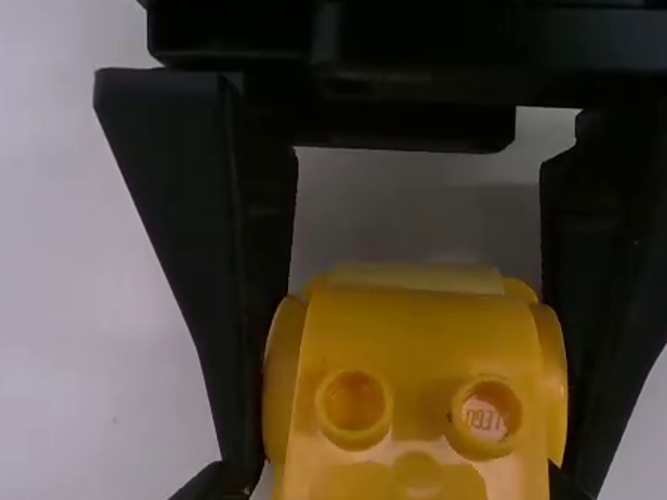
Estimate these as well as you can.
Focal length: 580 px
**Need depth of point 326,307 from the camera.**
about 8.1 centimetres

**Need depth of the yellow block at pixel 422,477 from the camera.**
about 6.9 centimetres

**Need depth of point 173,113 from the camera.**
about 8.2 centimetres

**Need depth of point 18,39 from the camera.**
about 20.8 centimetres

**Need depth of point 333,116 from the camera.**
about 11.3 centimetres

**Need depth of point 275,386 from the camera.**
about 8.8 centimetres

